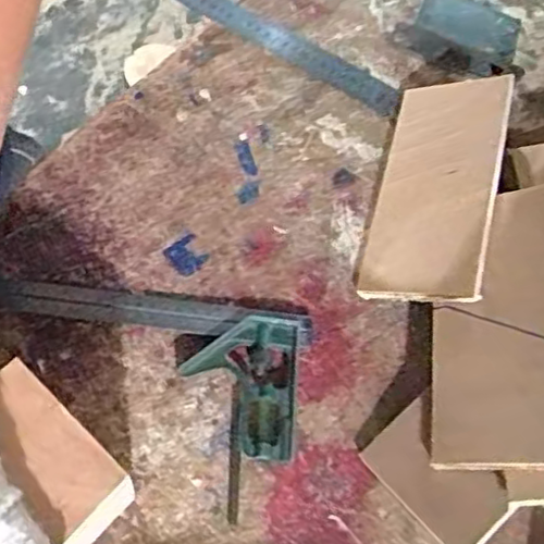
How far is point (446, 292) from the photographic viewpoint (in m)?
0.500

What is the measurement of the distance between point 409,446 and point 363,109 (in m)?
0.285

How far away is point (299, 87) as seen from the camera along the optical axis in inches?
24.28

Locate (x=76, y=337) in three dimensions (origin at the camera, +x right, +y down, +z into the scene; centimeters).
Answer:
(-13.9, 4.6, 50.4)

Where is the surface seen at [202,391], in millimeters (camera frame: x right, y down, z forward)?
(-49, 82, 502)

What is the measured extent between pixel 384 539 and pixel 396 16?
45.0cm

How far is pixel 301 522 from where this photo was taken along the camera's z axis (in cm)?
48.0

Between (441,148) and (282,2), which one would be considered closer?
(441,148)

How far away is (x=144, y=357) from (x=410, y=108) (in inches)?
11.85

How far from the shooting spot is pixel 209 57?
61.3 centimetres

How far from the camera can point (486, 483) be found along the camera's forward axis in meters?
0.452

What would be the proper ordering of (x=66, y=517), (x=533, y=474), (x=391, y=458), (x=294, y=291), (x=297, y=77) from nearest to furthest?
(x=66, y=517) < (x=533, y=474) < (x=391, y=458) < (x=294, y=291) < (x=297, y=77)

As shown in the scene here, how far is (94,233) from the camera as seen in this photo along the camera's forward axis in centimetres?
53.4

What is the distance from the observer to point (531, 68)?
2.116 ft

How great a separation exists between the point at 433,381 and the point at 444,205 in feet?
0.423

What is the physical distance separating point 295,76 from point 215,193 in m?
0.139

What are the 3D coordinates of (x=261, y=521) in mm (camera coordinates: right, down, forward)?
(-8, 160, 477)

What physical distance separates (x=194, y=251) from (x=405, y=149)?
0.635 feet

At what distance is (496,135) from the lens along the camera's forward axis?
1.804 feet

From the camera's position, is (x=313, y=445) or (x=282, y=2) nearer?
(x=313, y=445)

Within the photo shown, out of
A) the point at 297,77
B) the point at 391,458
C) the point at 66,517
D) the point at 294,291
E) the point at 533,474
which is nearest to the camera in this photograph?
the point at 66,517

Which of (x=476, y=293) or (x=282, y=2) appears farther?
(x=282, y=2)

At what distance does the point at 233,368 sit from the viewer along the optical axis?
1.655 feet
